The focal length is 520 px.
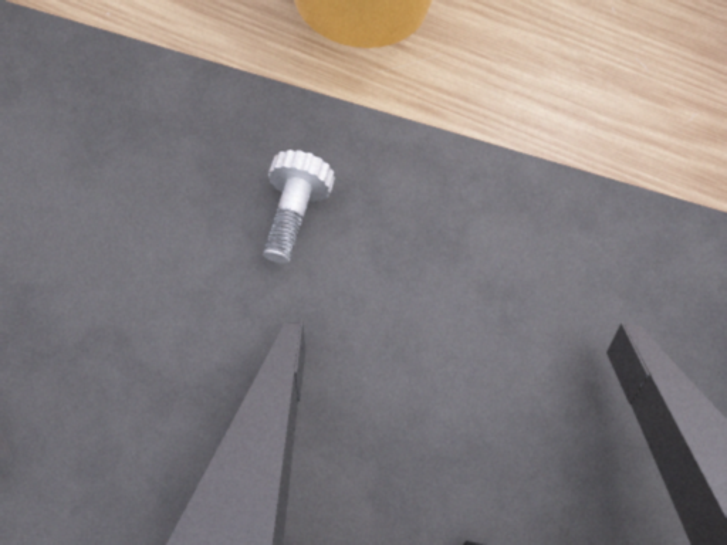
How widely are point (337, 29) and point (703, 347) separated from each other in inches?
6.29

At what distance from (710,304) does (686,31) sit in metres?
0.119

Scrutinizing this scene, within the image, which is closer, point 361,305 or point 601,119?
point 361,305

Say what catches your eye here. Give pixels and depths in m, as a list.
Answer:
- bolt (298, 188): 0.152 m

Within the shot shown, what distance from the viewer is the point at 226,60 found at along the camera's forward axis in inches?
7.28

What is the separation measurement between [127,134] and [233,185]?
39 mm

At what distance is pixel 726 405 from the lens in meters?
0.153

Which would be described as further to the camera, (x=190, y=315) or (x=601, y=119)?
(x=601, y=119)

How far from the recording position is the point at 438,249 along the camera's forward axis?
163 millimetres

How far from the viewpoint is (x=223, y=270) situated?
0.155 metres

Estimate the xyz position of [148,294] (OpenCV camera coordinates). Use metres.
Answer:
(-0.062, 0.006, 0.150)

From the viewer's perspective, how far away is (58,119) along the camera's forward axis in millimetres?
168

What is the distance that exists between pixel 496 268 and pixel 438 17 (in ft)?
0.347

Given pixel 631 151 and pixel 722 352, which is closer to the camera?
pixel 722 352

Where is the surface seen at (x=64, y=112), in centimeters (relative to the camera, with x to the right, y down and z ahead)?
(-9.7, -5.2, 16.9)

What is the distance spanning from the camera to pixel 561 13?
0.208 meters

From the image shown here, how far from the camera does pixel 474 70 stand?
0.635 feet

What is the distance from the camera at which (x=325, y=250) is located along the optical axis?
0.160m
